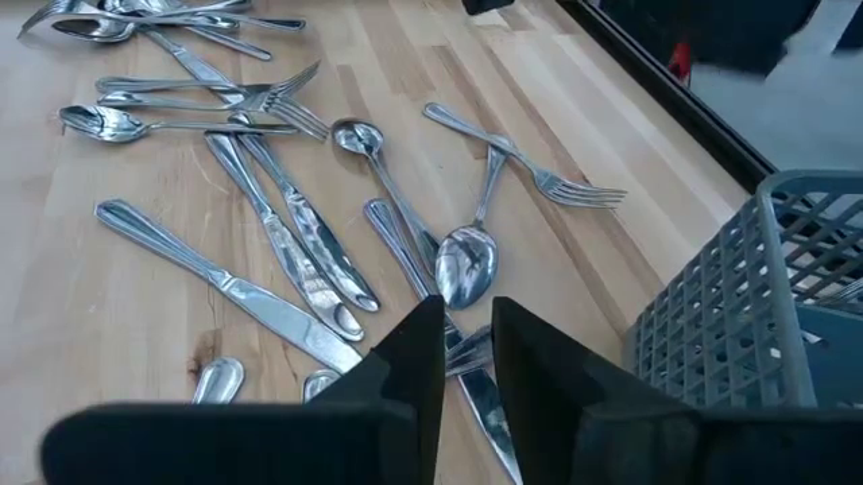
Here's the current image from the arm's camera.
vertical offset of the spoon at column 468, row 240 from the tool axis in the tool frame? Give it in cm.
5.2 centimeters down
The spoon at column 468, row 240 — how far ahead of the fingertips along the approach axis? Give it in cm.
19.0 centimeters
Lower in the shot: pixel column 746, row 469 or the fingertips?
pixel column 746, row 469
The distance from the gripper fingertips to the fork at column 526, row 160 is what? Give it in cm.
28.5 centimeters
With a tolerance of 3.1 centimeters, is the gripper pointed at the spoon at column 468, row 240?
no
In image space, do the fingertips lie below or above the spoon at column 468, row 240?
below
